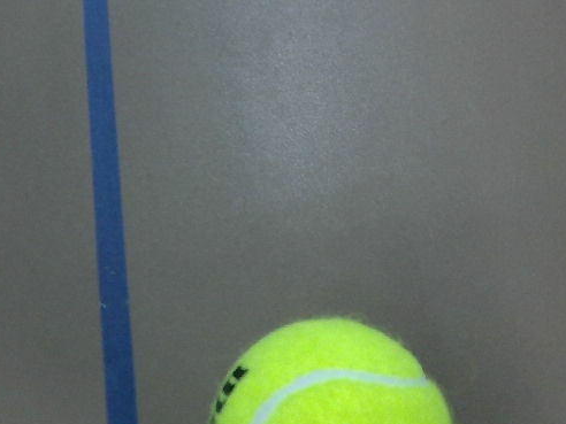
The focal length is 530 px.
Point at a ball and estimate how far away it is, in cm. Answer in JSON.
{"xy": [326, 384], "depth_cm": 12.8}
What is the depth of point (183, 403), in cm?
20.4
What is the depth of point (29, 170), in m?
0.232
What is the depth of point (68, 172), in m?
0.232
